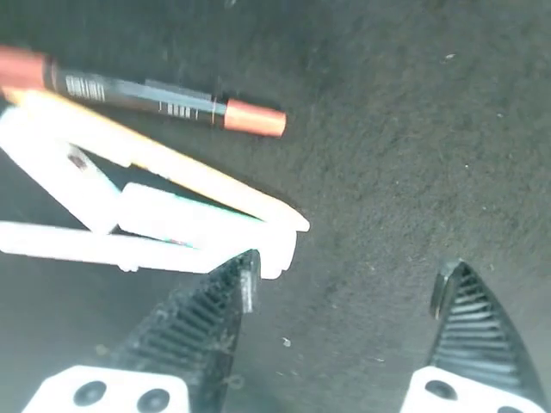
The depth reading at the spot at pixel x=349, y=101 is 18 centimetres.
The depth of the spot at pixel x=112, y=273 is 21 centimetres.
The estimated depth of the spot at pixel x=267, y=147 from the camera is 18 centimetres.
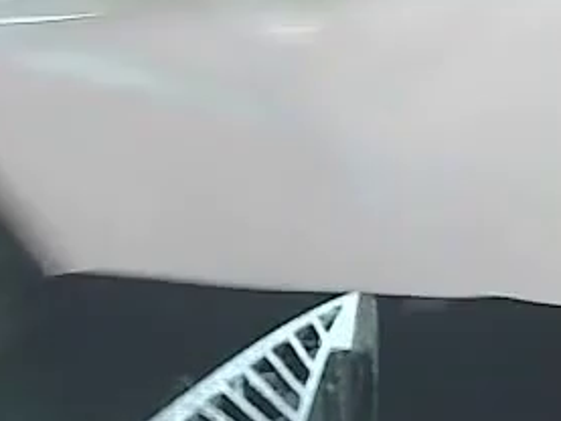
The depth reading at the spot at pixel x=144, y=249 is 69 centimetres.
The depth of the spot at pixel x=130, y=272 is 72 centimetres.
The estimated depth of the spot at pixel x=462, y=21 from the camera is 39 centimetres.
